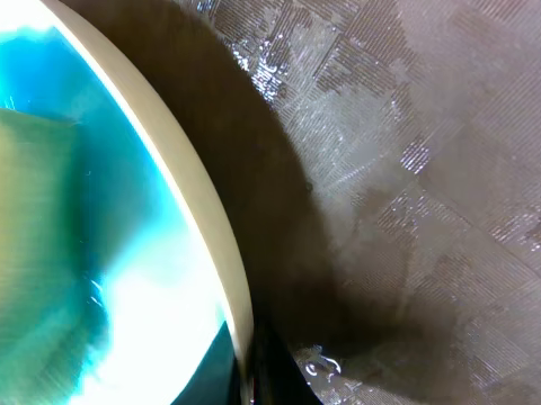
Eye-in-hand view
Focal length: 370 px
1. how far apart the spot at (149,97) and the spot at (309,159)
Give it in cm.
3.8 centimetres
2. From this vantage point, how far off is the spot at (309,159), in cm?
7.4 centimetres
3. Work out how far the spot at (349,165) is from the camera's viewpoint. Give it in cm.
7.1 centimetres
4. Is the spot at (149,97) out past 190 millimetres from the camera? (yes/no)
No
